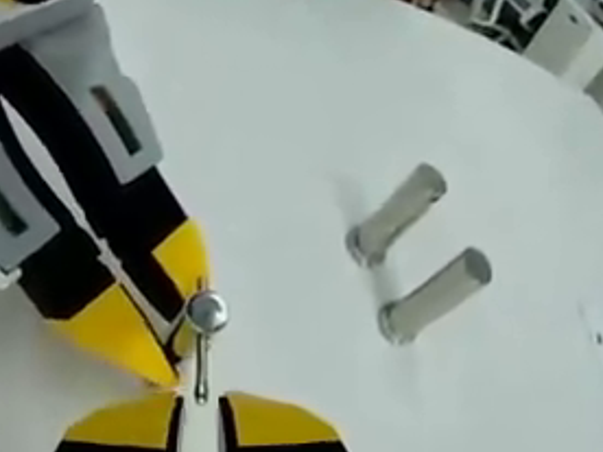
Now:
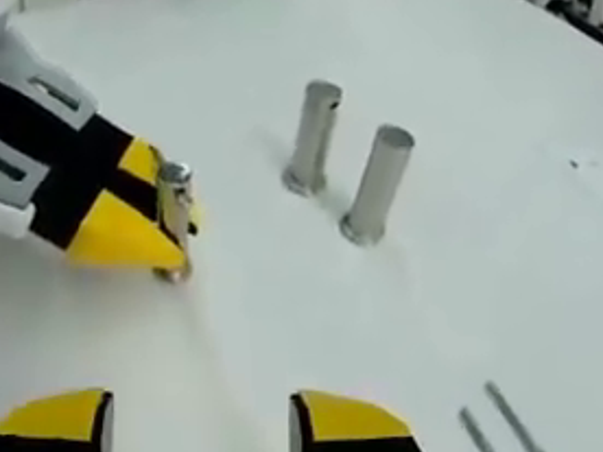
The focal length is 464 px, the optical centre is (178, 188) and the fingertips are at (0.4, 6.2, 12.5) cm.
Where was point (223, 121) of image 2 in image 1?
[314, 149]
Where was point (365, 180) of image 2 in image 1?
[426, 285]
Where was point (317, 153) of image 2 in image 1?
[392, 233]
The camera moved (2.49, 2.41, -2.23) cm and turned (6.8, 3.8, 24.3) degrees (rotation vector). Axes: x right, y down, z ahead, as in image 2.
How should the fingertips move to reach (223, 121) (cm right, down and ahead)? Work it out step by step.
Same point in image 1: (314, 149)
Lens distortion: small
Corrected for the turn = (314, 149) rotated by (-6.8, -3.8, -24.3) degrees = (265, 158)
Shift in x = 265 - 223 = 42 px
Pixels from centre = 265 - 178 = 87 px
Depth = (focal length · move right - pixels from centre · move ahead) / shift = (464 · 2.49 - 87 · (-2.23)) / 42 = (1155.36 - (-194.01)) / 42 = 1349.37 / 42 = 32.1 cm
Right of the camera = (x - centre x) · depth / focal length = (223 - 178) · 32.1 / 464 = 3.1 cm
Down from the camera = (y - centre y) · depth / focal length = (121 - 188) · 32.1 / 464 = -4.6 cm
From the fingertips = (right, down, depth) - fingertips = (3.1, -4.6, 32.1) - (0.4, 6.2, 12.5) = (2.7, -10.8, 19.6) cm
Between the fingers? no
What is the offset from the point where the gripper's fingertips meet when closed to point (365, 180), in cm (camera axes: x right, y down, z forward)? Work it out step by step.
Same point in image 1: (426, 285)
Lens distortion: too large to triangulate
Depth ≈ 21.6 cm
Right of the camera ≈ 9.2 cm
Down from the camera ≈ -0.4 cm
From the fingertips = (right, down, depth) - fingertips = (9.2, -0.4, 21.6) - (0.4, 6.2, 12.5) = (8.8, -6.6, 9.1) cm
Between the fingers? no
